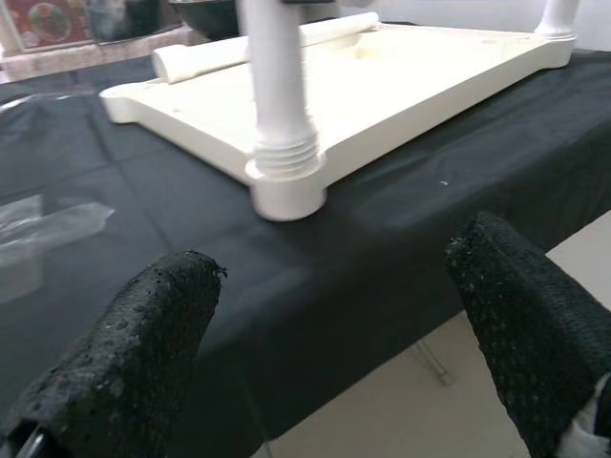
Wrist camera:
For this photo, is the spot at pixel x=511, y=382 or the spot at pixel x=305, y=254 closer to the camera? The spot at pixel x=511, y=382
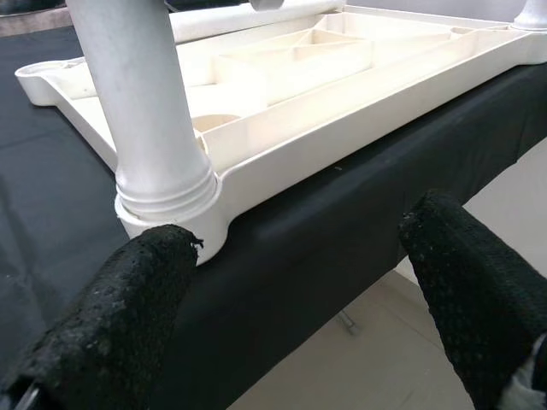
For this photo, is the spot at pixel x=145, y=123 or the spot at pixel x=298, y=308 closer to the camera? The spot at pixel x=145, y=123
